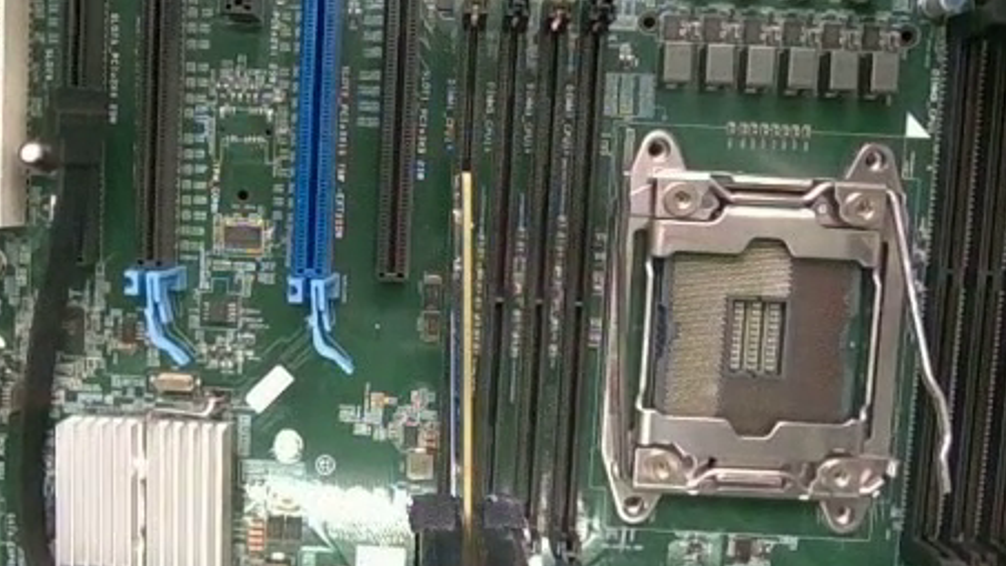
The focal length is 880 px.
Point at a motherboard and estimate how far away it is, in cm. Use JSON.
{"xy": [609, 132], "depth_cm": 22.6}
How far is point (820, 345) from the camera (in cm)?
22.6
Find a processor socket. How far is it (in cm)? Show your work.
Position in the image: (751, 287)
Endpoints: (746, 496), (760, 179)
Size in pixels = sqrt((760 - 746)^2 + (496 - 179)^2) = 317 px
Actual size: about 8.2 cm
Depth = focal length * actual size / size in pixels = 880 * 8.2 / 317 = 22.8 cm
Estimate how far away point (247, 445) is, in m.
0.234
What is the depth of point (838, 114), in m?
0.225
